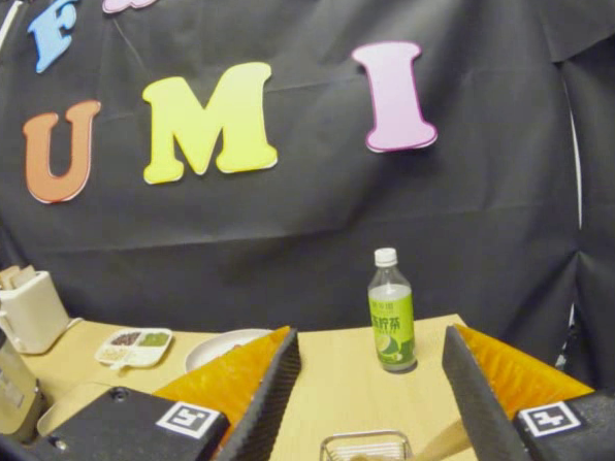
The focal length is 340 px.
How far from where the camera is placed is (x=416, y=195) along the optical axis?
0.694 m

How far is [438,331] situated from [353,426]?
0.278 metres

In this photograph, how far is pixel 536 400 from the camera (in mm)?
68

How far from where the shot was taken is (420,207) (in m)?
0.696

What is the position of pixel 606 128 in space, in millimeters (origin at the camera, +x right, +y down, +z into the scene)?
(631, -240, 457)

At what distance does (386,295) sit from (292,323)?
0.432 metres

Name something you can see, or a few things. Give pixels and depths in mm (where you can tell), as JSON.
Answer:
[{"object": "cream box", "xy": [31, 310]}, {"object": "green bottle", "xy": [392, 326], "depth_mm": 417}]

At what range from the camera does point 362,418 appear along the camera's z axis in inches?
13.76

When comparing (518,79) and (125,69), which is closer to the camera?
(518,79)

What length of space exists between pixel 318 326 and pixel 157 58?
2.887 feet

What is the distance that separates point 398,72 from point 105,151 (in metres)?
0.759

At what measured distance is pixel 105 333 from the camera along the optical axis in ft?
2.122

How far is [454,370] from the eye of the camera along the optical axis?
0.116 m

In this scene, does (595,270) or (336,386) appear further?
(595,270)

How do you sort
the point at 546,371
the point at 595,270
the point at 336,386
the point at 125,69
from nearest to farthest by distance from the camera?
1. the point at 546,371
2. the point at 336,386
3. the point at 595,270
4. the point at 125,69

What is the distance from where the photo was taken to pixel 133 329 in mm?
649

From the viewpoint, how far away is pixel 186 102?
0.712 meters

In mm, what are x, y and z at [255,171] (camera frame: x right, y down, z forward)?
(-120, -148, 731)
